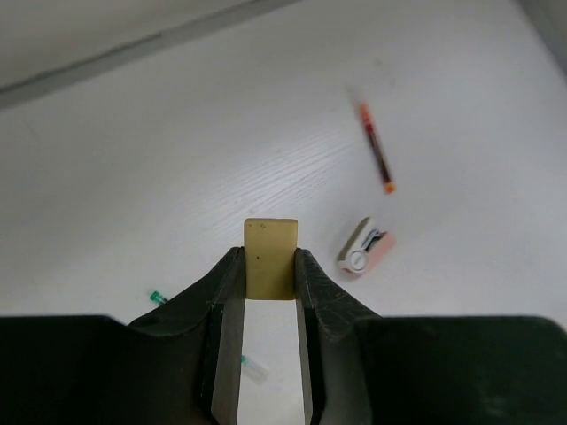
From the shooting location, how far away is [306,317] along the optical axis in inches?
3.25

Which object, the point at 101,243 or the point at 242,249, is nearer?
the point at 242,249

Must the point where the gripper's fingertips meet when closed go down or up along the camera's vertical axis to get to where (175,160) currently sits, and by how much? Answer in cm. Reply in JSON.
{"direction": "up", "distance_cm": 7.7}

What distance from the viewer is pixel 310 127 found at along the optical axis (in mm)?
410

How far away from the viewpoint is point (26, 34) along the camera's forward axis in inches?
12.60

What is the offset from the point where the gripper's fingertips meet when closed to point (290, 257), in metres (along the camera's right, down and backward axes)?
(0.008, 0.000, 0.006)

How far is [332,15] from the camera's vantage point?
0.445 m

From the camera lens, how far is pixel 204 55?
0.400m

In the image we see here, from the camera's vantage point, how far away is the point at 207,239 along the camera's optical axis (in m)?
0.365

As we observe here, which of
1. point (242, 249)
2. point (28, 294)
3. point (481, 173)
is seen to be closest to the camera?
point (242, 249)

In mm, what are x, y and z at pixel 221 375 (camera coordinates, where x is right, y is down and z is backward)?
(-16, 40, -86)

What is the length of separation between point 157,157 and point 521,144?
473mm

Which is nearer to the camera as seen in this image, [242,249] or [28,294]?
[242,249]

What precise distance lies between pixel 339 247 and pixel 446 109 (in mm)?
241

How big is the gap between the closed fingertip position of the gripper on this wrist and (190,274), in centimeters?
22.9

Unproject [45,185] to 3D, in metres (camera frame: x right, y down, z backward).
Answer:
(-0.240, -0.032, -0.342)

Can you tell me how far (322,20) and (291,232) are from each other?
15.63 inches

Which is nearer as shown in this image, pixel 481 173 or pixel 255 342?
pixel 255 342

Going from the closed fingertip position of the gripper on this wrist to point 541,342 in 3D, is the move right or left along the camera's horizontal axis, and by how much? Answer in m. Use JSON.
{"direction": "right", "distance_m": 0.030}

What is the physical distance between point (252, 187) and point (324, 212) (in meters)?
0.087

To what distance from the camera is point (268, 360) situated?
356mm

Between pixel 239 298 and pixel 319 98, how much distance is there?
0.351 meters

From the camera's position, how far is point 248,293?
0.144m

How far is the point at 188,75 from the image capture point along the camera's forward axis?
39.2 cm

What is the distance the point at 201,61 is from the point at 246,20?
0.080m

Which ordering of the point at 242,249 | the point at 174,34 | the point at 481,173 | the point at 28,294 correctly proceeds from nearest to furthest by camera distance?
1. the point at 242,249
2. the point at 28,294
3. the point at 174,34
4. the point at 481,173

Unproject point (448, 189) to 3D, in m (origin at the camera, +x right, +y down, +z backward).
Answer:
(0.205, -0.036, -0.434)
